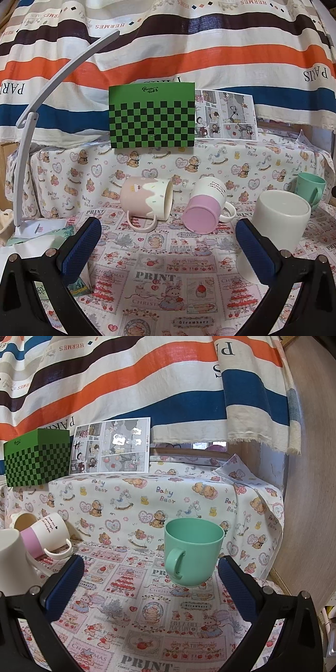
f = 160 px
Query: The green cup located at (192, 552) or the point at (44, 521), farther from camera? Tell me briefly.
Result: Farther: the point at (44, 521)
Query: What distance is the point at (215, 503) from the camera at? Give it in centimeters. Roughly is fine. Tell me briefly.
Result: Approximately 29 cm.
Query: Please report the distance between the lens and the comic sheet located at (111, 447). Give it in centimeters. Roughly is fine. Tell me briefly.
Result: It's 37 cm away.
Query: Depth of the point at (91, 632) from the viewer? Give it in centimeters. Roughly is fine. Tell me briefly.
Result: Depth: 12 cm.
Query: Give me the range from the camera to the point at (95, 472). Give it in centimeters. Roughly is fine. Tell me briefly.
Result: Estimated at 37 cm.
